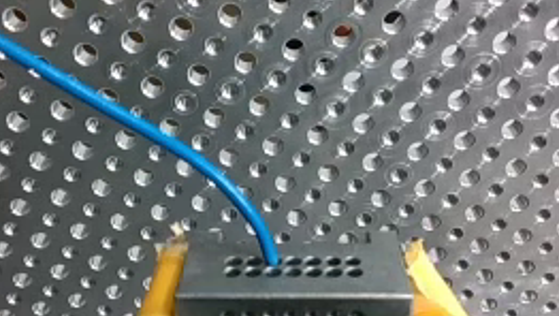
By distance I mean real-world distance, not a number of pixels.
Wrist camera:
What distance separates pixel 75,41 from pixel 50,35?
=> about 1.1 cm
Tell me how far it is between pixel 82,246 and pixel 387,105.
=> about 15.9 cm
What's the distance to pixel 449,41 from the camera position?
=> about 25.6 cm
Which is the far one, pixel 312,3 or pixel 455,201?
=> pixel 455,201
